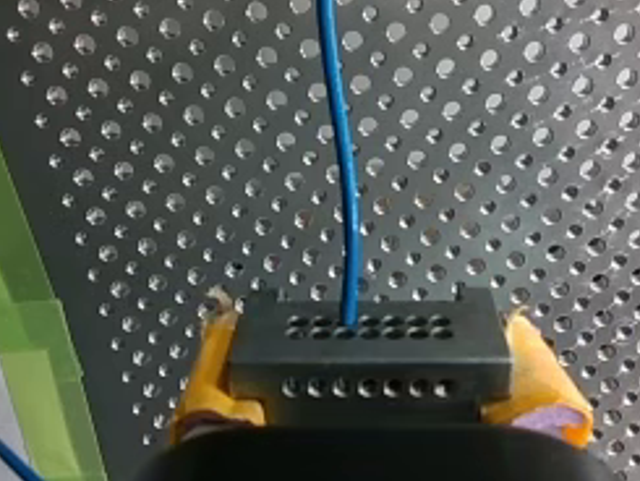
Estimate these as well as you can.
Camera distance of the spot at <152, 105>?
That's 37.1 centimeters.
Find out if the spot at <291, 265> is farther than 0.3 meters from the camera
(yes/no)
yes
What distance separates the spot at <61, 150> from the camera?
Somewhere near 38.1 centimeters.
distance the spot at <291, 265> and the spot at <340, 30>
My estimate is 11.8 centimeters.
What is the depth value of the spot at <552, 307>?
I'd say 39.8 centimeters.
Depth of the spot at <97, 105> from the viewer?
That's 37.2 centimeters.
